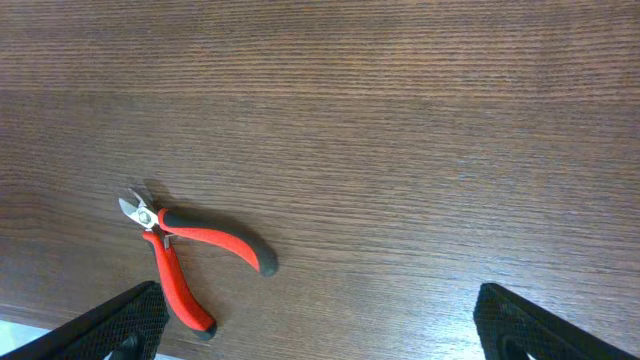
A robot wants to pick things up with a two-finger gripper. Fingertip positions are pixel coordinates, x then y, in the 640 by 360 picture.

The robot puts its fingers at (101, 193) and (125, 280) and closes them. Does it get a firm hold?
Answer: No

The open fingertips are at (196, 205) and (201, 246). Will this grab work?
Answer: Yes

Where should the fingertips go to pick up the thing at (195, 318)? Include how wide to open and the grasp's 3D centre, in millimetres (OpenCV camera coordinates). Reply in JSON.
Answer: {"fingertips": [[160, 287], [252, 217]], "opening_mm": 87, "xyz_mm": [-74, 50, 212]}

